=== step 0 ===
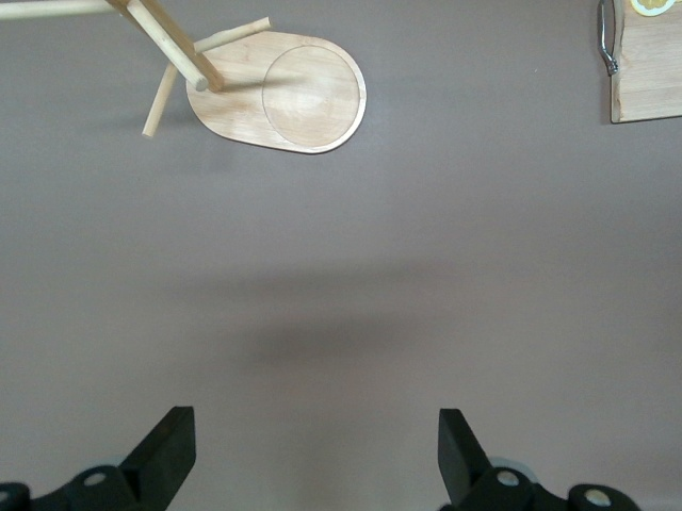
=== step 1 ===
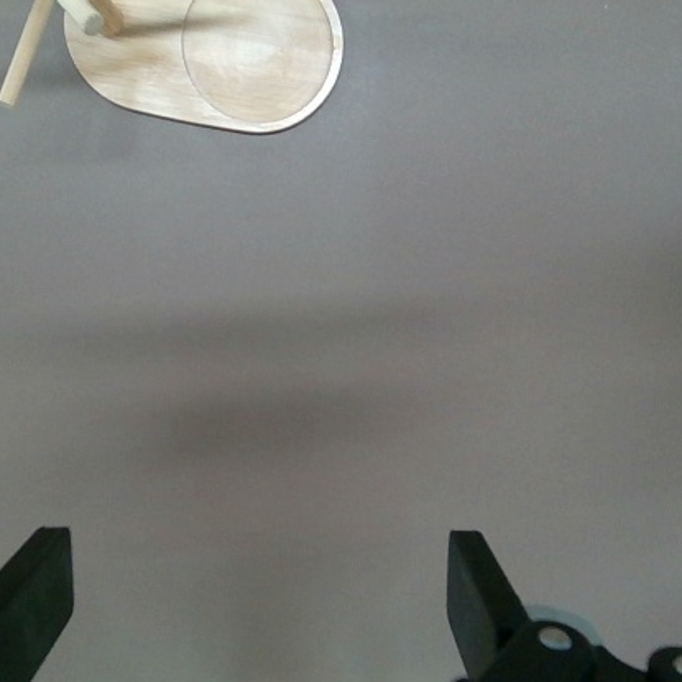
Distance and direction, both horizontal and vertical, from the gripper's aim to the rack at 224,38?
5.2 centimeters to the left; 24.0 centimeters up
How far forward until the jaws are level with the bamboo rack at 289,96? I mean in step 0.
36.4 centimeters
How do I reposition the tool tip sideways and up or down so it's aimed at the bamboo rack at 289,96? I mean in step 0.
5.8 centimeters to the left; 23.3 centimeters up
